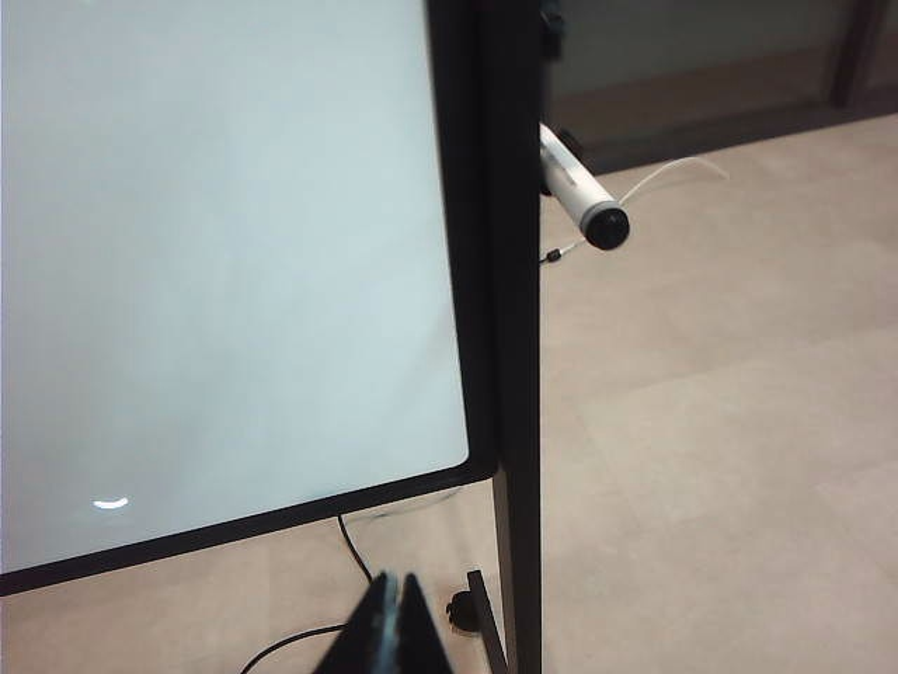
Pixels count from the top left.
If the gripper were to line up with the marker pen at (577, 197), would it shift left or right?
Right.

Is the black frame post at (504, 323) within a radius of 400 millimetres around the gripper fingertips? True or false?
True.

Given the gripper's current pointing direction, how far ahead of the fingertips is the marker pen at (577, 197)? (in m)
Roughly 0.16 metres.

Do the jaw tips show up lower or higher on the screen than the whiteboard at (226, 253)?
Lower.

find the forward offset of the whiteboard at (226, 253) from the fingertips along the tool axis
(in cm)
Roughly 17 centimetres.

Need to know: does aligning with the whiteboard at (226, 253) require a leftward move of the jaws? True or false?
True.

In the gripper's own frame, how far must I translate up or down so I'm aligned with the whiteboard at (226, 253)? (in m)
0.02 metres down.

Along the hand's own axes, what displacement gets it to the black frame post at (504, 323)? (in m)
0.03 metres to the right; 0.06 metres down; 0.19 metres forward.

